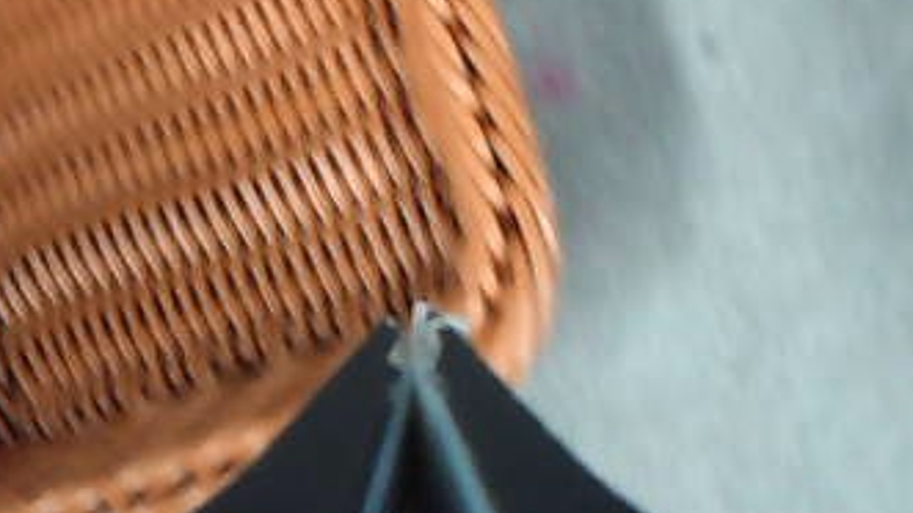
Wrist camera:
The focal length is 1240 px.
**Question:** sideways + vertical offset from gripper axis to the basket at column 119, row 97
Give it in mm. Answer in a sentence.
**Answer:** The gripper should go 78 mm to the left and 39 mm down.

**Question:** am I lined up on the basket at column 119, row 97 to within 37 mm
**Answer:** No.

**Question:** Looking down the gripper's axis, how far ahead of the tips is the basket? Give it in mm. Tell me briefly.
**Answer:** Looks like 181 mm.

